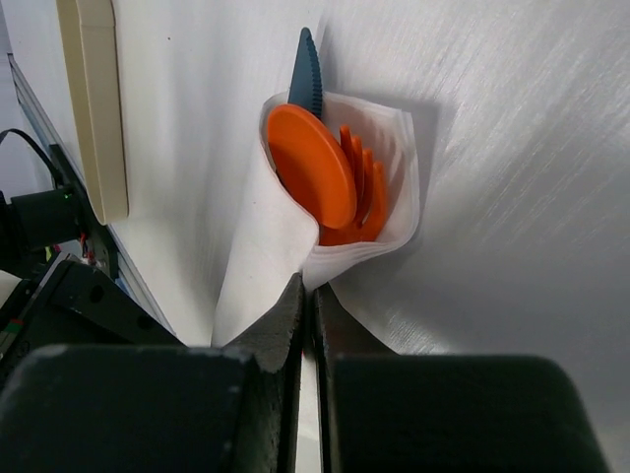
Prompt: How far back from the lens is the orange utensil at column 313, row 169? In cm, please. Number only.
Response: 12

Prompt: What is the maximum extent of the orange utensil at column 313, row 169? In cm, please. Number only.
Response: 4

